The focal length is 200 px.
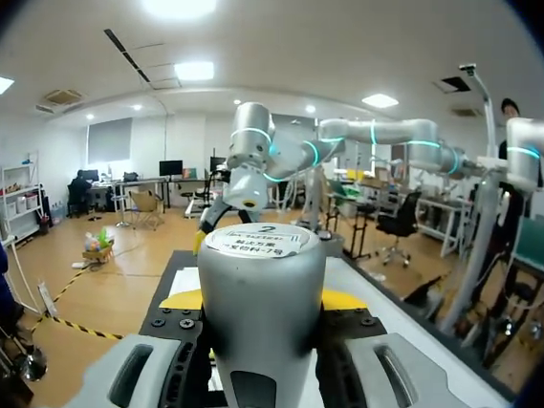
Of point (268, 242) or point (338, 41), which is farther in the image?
point (338, 41)

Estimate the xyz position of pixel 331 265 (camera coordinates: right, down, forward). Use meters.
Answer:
(0.215, 0.221, 0.689)

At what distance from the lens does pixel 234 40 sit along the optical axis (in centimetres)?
184.0

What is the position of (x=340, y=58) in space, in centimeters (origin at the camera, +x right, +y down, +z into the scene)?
(97.2, -202.0, 216.6)

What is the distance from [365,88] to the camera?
9.952 feet

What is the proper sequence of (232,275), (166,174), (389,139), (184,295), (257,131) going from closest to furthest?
1. (232,275)
2. (184,295)
3. (257,131)
4. (389,139)
5. (166,174)

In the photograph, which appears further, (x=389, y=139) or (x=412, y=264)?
(x=412, y=264)

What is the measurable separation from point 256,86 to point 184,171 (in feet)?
8.451

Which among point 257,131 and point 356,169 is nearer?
point 257,131

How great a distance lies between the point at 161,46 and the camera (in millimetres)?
1634

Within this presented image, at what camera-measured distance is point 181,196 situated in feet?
14.952

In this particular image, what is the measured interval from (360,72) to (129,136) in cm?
528.9

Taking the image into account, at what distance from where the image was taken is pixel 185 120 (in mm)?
4402

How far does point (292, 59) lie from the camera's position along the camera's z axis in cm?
237.3

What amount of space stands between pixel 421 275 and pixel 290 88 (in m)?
3.856

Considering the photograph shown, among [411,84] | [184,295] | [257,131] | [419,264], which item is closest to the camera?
[184,295]

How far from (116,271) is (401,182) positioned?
18.088 feet

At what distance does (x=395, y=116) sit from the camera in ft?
14.055

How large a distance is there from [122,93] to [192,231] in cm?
309.4

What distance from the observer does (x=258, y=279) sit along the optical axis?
61 mm

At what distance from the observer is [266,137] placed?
0.453 meters

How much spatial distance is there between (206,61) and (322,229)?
2893 mm

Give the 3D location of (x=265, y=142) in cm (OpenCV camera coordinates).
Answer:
(-1.5, -13.9, 44.7)
